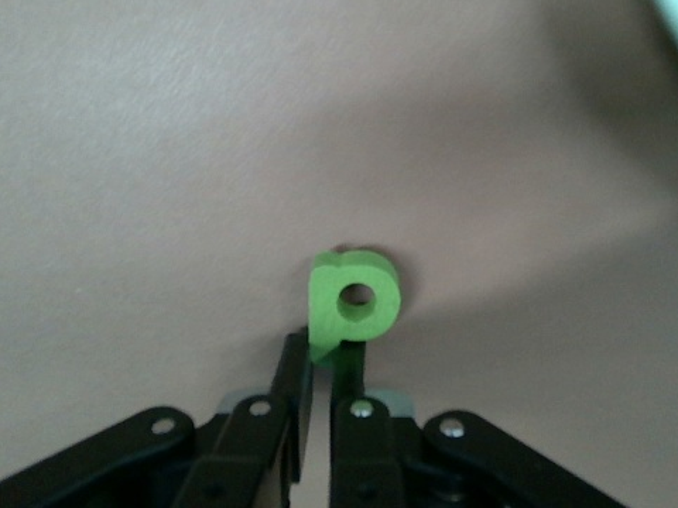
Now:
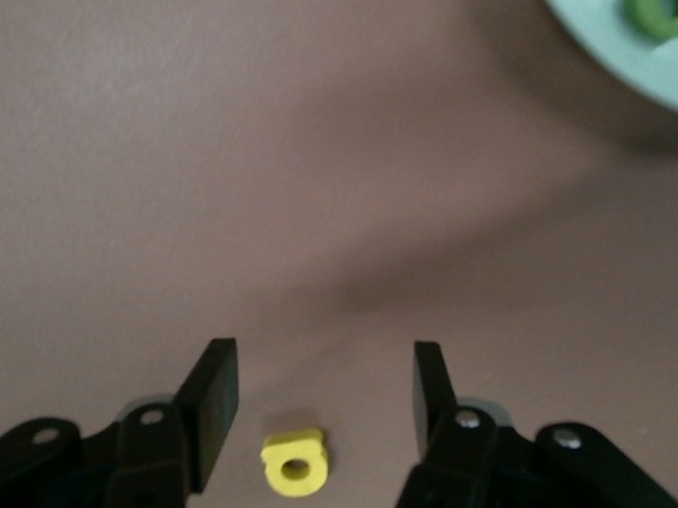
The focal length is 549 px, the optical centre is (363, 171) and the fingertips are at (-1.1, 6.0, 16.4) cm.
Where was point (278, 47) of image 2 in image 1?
[298, 64]
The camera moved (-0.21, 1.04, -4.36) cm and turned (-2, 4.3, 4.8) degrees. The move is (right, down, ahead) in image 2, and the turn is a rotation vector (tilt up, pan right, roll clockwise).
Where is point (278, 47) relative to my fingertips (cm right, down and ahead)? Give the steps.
In image 1: (298, 64)
Lens distortion: small
Corrected for the turn = (298, 64) rotated by (2, -4.3, -4.8) degrees = (245, 50)
Disparity in x = 245 − 278 = -33 px
Pixels from centre = 245 − 363 = -118 px
Depth = (focal length × move right − pixels from centre × move ahead) / disparity = (549 × (-0.21) − (-118) × (-4.36)) / (-33) = (-115.29 − 514.48) / (-33) = -629.77 / (-33) = 19.1 cm
Right of the camera = (x − centre x) × depth / focal length = (278 − 363) × 19.1 / 549 = -3.0 cm
Down from the camera = (y − centre y) × depth / focal length = (47 − 171) × 19.1 / 549 = -4.3 cm
Offset = (right, down, depth) − fingertips = (-3.0, -4.3, 19.1) − (-1.1, 6.0, 16.4) = (-1.9, -10.3, 2.7) cm
Between the fingers? no
